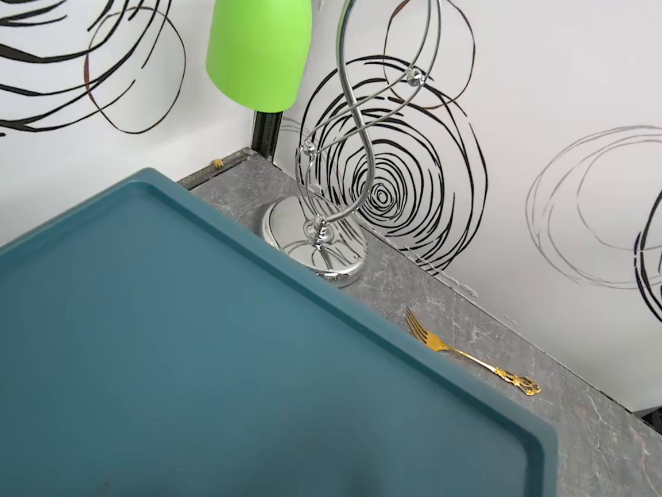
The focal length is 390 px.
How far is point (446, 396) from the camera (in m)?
0.149
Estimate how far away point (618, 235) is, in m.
0.483
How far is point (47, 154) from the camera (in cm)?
36.5
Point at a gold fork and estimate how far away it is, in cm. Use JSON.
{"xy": [531, 388], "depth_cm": 49.3}
